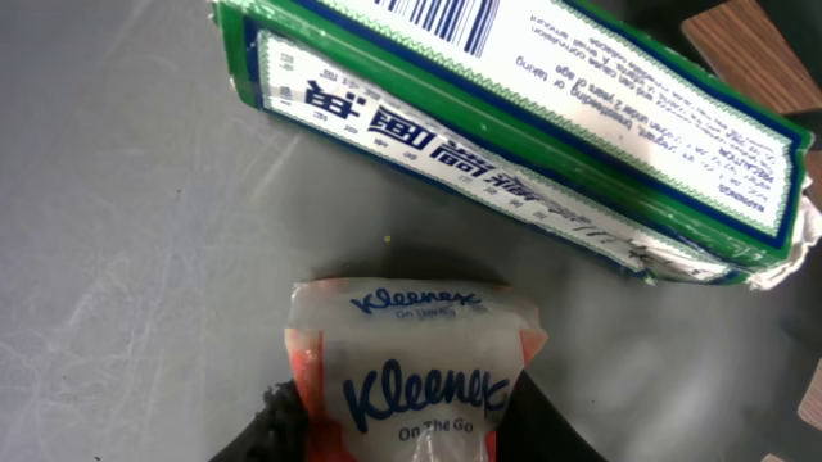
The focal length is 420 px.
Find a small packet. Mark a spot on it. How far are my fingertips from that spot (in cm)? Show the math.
Where the fingertips would meet: pixel (409, 379), depth: about 9.5 cm
Small packet: pixel (412, 350), depth: about 6.8 cm
Forward = object depth - fingertip depth = 6.8 - 9.5 = -2.7 cm
Right of the fingertips: about 0.1 cm
Down from the fingertips: about -1.4 cm
Distance = sqrt(forward^2 + right^2 + down^2) = sqrt((-2.7)^2 + 0.1^2 + (-1.4)^2) = 3.0 cm
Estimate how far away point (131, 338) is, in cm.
8.7
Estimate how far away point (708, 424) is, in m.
0.10
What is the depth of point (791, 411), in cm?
9.6
